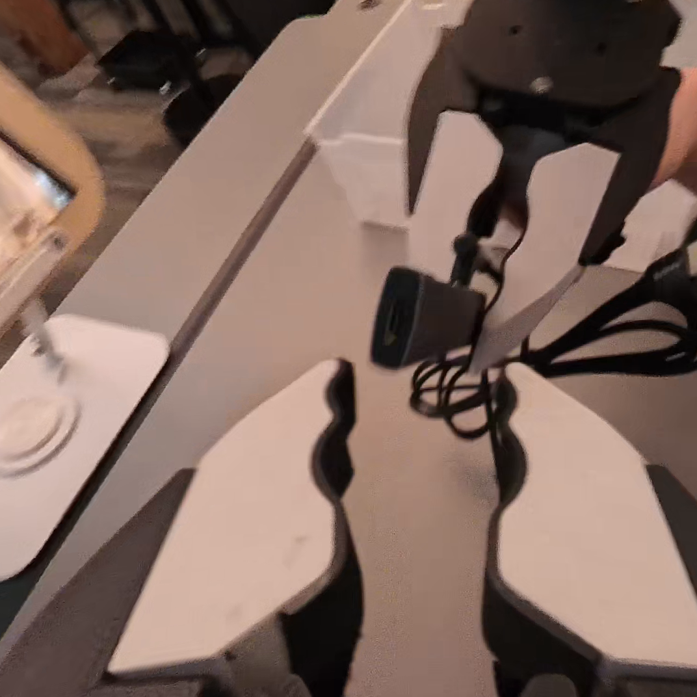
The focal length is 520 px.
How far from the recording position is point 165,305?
54.1 centimetres

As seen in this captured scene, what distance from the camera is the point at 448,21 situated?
0.54m

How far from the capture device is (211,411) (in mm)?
446

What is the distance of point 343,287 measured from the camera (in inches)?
19.04

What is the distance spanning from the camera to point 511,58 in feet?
0.62

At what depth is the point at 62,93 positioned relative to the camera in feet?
9.03

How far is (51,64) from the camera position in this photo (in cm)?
282.5

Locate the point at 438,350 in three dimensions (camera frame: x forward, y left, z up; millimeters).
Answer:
(132, -24, -1)

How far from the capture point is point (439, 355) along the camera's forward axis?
13.3cm

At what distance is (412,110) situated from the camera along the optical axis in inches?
8.15

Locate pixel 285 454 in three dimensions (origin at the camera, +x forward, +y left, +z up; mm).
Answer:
(97, 10, -20)

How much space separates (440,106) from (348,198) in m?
0.31

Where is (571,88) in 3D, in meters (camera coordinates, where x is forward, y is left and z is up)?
(0.182, -0.079, 0.089)
